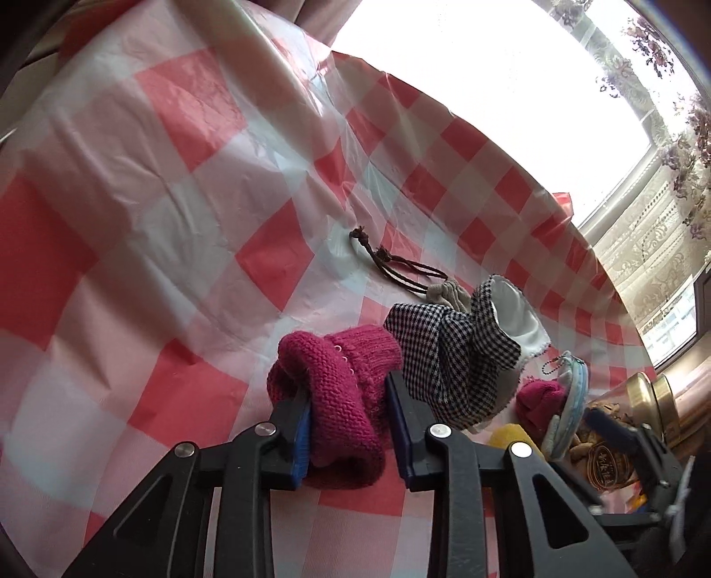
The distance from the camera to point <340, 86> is 250mm.
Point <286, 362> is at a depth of 110mm.
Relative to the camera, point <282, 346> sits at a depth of 113mm.
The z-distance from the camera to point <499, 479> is 63mm.
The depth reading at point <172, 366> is 120mm.
